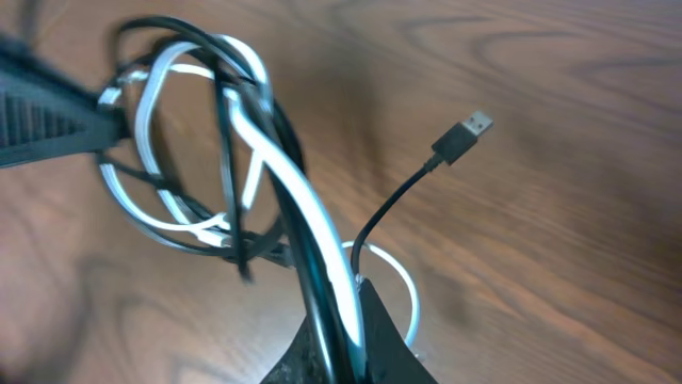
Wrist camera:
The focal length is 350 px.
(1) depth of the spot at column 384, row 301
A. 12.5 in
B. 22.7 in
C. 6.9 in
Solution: A
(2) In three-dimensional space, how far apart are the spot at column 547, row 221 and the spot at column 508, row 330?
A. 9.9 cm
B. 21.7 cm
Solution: A
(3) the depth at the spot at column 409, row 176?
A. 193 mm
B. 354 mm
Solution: B
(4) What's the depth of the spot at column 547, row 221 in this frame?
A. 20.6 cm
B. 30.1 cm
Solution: B
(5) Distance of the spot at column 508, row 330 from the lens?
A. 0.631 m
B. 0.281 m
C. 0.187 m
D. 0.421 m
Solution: B
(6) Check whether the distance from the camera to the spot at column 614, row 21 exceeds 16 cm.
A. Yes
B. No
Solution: A
